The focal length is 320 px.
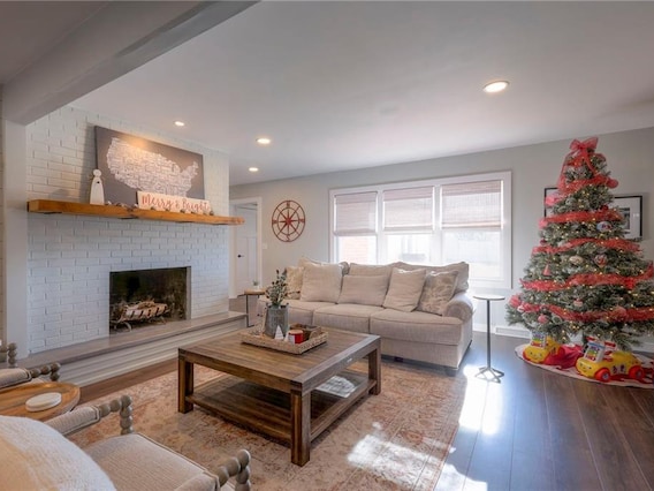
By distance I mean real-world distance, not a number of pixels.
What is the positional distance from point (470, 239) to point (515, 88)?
7.55ft

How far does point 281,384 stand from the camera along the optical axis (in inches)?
71.6

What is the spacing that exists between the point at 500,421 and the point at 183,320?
3331mm

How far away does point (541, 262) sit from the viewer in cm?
335

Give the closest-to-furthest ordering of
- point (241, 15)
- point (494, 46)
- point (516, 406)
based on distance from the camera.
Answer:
point (241, 15)
point (494, 46)
point (516, 406)

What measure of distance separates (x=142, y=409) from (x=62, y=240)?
1667mm

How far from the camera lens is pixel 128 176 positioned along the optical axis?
3239 millimetres

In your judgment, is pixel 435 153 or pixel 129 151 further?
pixel 435 153

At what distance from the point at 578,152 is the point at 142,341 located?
456cm

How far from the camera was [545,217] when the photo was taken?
144 inches

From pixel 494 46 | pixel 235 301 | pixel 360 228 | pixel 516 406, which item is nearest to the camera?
pixel 494 46

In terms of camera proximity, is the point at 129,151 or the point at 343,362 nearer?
the point at 343,362

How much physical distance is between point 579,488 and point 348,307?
2.29m

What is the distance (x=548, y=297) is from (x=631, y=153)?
1912 millimetres

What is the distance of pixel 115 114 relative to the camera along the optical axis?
308 cm

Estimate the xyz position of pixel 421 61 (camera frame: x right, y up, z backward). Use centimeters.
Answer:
(63, 122, -216)

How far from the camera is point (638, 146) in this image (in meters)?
3.56

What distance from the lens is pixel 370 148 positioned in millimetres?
4134

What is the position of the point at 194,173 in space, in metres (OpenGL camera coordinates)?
(-1.62, 0.87, -3.91)

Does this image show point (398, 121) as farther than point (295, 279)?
No

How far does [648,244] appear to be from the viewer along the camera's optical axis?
3.53 metres

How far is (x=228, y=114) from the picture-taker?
9.99 ft

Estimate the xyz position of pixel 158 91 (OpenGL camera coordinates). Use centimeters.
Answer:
(-135, 123, -257)
